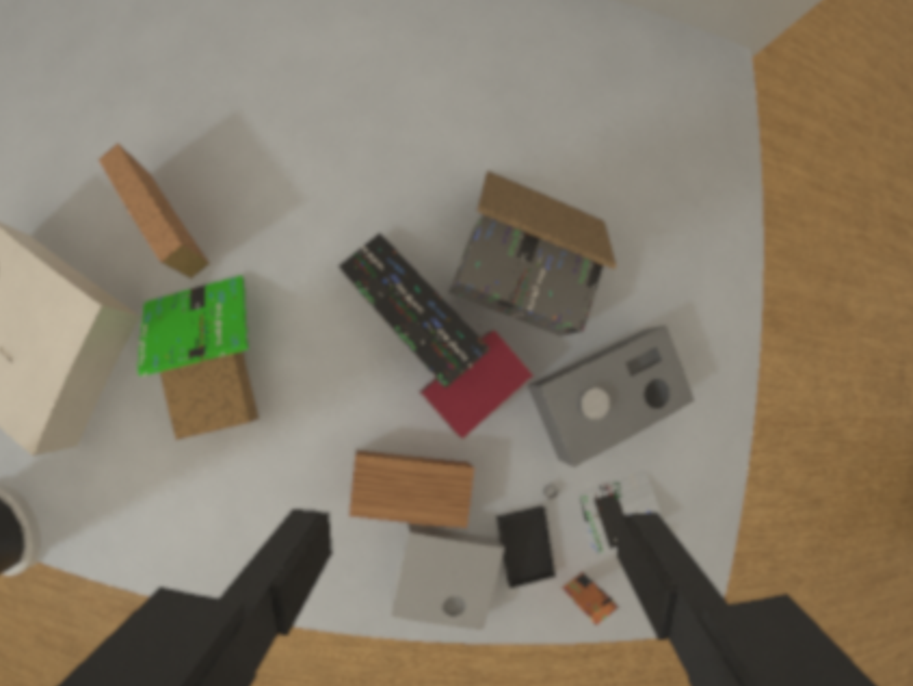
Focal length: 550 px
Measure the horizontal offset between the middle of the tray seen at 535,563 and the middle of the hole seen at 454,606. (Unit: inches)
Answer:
roughly 3.2 inches
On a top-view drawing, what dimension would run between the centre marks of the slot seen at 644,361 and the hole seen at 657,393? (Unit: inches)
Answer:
roughly 1.2 inches
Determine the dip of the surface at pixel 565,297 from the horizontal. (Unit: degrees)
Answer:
roughly 0°
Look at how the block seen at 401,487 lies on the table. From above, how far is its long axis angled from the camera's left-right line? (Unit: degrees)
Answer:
roughly 7°
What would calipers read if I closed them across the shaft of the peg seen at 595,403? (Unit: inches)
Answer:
roughly 1.0 inches
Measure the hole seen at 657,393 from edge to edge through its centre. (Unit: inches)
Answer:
roughly 1.1 inches
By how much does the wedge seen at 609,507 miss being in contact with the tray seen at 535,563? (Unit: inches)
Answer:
roughly 1.4 inches
